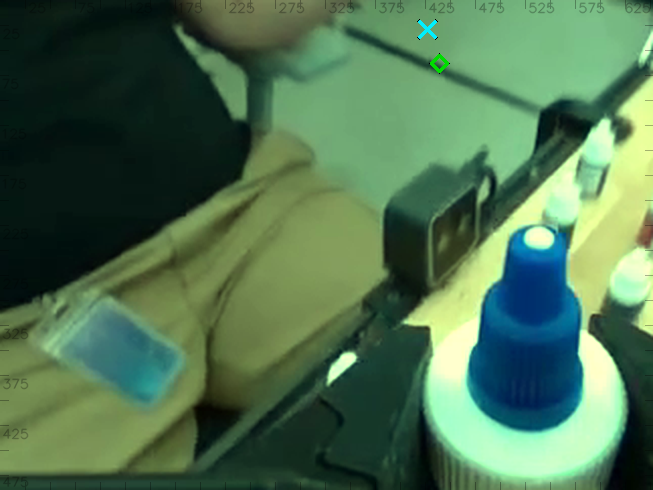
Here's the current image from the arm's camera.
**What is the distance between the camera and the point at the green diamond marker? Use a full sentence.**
The depth of the point at the green diamond marker is 214.2 centimeters.

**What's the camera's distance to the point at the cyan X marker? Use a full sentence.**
The depth of the point at the cyan X marker is 233.7 centimeters.

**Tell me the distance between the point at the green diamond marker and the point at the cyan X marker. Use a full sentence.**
The actual distance between the point at the green diamond marker and the point at the cyan X marker is close to 26.5 centimeters.

